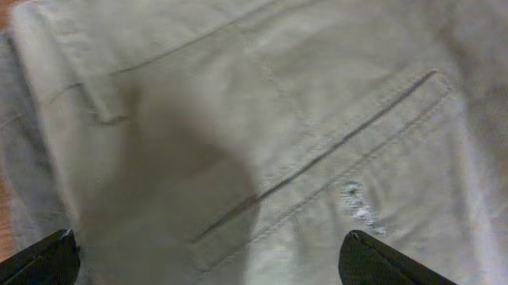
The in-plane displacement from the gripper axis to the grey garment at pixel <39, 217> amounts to 8.3 cm to the left and 3.1 cm down.
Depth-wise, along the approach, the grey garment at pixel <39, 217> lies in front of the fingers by 4.9 cm.
